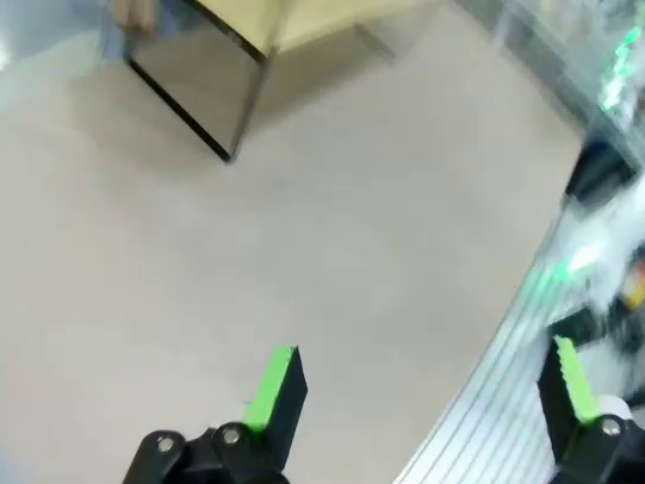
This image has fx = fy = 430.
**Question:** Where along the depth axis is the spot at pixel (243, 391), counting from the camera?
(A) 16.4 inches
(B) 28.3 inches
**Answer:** (A) 16.4 inches

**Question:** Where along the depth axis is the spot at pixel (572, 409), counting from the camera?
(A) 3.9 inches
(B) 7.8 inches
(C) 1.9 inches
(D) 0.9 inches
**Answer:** (A) 3.9 inches

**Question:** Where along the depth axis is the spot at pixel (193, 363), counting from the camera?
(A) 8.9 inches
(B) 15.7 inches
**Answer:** (B) 15.7 inches

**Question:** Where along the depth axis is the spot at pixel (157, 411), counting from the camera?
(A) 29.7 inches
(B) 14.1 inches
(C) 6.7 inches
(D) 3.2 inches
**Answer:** (B) 14.1 inches

